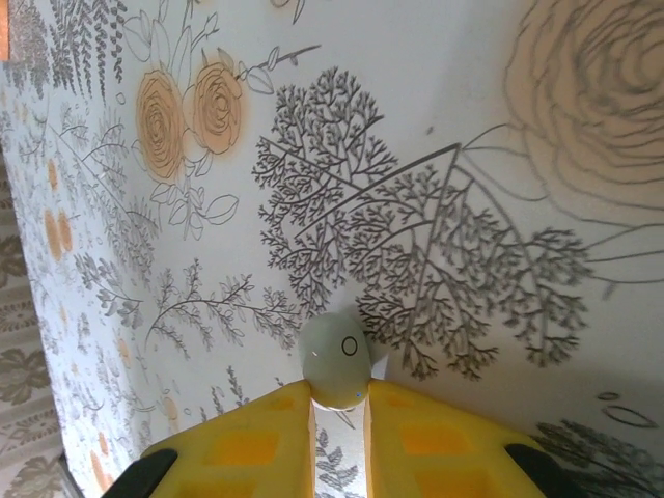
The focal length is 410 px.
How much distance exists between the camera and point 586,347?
0.062m

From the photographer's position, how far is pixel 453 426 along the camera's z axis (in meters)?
0.070

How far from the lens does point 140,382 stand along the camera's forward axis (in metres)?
0.217

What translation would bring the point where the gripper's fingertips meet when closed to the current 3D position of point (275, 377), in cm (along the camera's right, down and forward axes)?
(-2.0, 0.4, 3.1)

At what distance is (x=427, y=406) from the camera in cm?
7.7

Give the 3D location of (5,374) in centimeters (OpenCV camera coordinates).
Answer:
(-38.5, 14.7, 46.9)

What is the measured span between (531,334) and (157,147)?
0.142 meters

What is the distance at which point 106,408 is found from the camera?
11.13 inches

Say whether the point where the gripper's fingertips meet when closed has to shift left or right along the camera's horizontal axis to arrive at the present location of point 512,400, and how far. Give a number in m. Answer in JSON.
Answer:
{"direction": "right", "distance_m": 0.031}

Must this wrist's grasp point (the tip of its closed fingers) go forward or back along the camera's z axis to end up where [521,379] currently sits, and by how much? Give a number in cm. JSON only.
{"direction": "back", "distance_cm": 2.3}

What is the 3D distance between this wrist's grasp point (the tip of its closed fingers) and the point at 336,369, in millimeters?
8

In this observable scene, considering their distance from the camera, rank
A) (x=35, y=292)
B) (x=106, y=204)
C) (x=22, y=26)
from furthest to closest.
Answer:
(x=35, y=292) → (x=22, y=26) → (x=106, y=204)

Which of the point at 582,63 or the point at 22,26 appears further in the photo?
the point at 22,26

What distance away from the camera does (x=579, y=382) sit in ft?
0.209

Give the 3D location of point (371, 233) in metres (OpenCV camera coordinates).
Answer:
(0.008, -0.003, 0.088)

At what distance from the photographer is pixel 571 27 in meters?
0.056

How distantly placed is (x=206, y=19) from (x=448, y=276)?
101mm

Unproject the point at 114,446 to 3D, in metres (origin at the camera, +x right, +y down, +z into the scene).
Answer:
(-0.157, 0.141, 0.285)

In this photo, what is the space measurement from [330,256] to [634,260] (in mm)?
60

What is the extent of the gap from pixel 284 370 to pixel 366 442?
1.42 inches

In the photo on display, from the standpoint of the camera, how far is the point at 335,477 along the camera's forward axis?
4.42 inches

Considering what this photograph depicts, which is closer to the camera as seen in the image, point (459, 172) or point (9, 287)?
point (459, 172)

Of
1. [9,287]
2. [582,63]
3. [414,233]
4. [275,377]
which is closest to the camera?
[582,63]

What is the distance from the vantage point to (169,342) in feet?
0.587

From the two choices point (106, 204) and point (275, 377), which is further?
point (106, 204)
